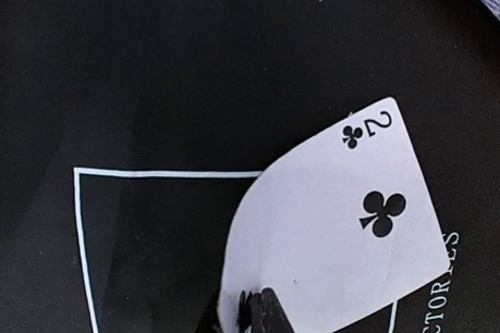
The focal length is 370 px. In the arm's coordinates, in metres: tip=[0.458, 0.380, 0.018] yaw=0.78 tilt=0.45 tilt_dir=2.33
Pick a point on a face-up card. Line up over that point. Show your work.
Face-up card: pixel (334, 230)
Where the gripper would land: (243, 303)
Gap right in the picture ~ 0.025 m
Gap up in the picture ~ 0.020 m
Picture right, in the arm's axes = (cos(yaw), sin(yaw)) = (cos(0.78), sin(0.78)) = (0.711, 0.703)
Picture up, in the arm's axes = (-sin(yaw), cos(yaw)) = (-0.703, 0.711)
Move = gap right * picture right + gap up * picture up = 0.025 * (0.711, 0.703) + 0.020 * (-0.703, 0.711) = (0.004, 0.032) m
Target = tip + move = (0.458, 0.380) + (0.004, 0.032) = (0.462, 0.412) m
Length of the move = sqrt(0.004**2 + 0.032**2) = 0.032 m
Lined up to begin with (within 0.02 m)? 0.032 >= 0.02, so no
